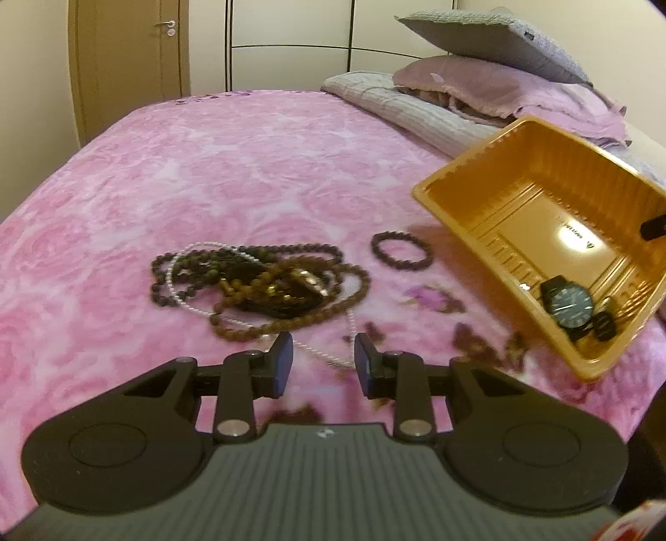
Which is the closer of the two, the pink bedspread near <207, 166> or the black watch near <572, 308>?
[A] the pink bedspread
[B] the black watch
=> B
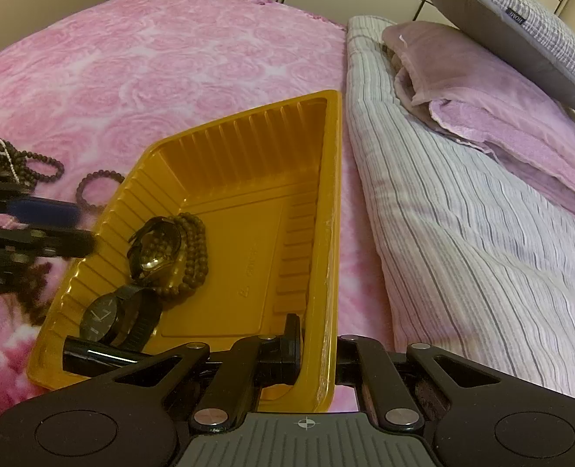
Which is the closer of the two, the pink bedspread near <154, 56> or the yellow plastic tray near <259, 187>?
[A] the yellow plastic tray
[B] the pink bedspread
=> A
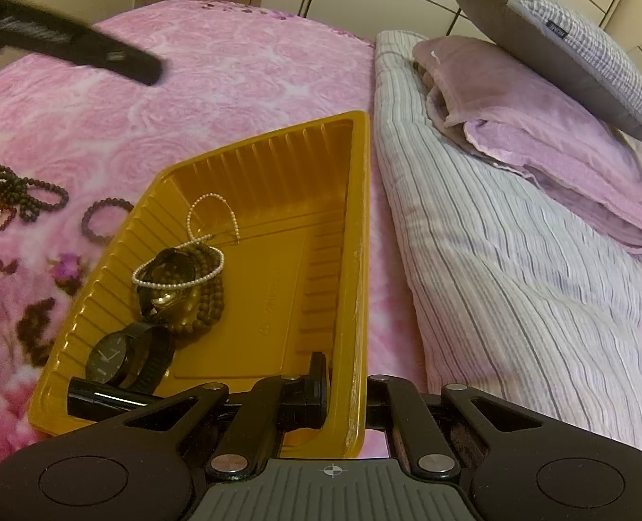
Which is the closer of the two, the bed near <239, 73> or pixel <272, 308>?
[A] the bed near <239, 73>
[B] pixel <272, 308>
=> B
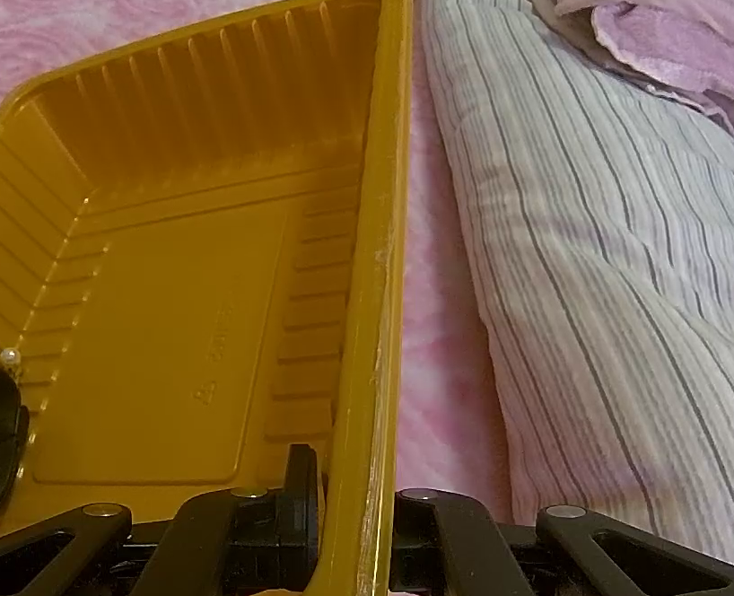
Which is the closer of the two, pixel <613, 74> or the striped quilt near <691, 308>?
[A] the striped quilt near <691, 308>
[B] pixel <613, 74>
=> A
